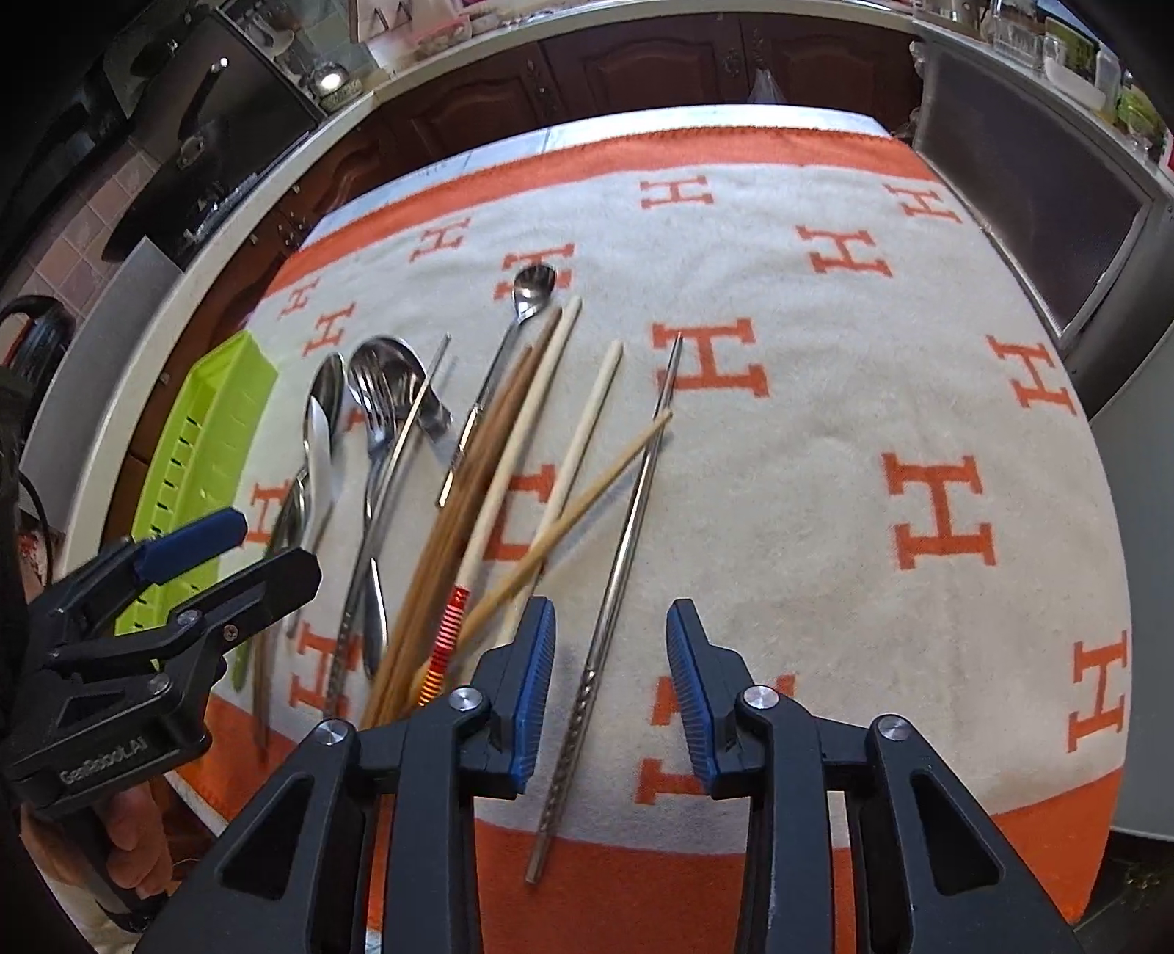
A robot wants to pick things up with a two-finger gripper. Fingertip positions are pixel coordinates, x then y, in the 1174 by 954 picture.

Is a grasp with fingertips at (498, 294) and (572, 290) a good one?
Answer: Yes

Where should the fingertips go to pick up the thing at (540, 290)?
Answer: [[491, 290], [586, 288]]

